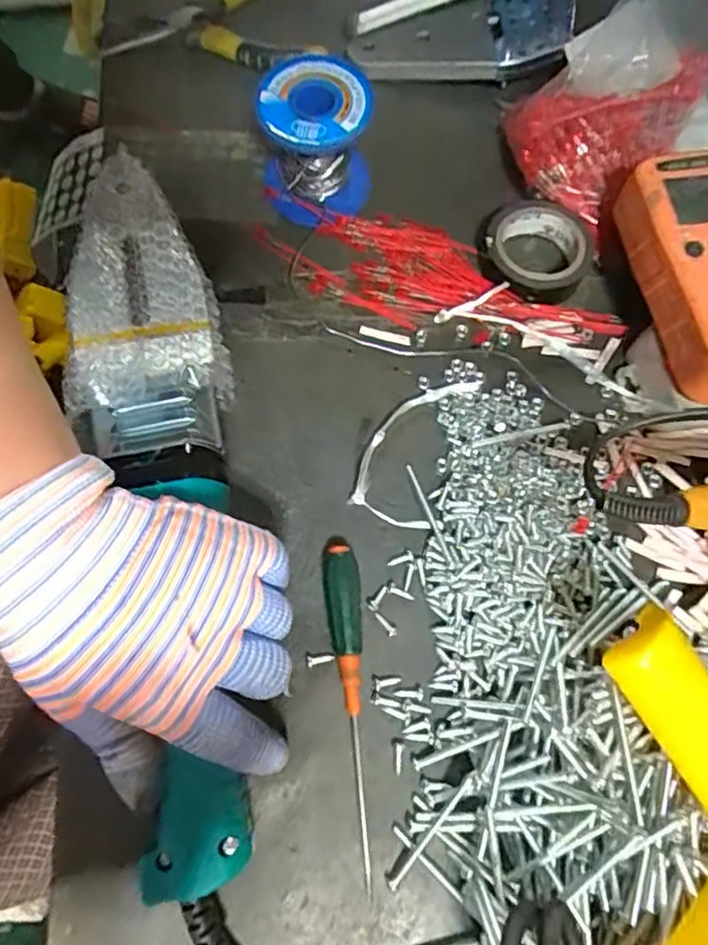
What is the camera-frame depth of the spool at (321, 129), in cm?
35.2
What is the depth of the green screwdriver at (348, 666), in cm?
28.3
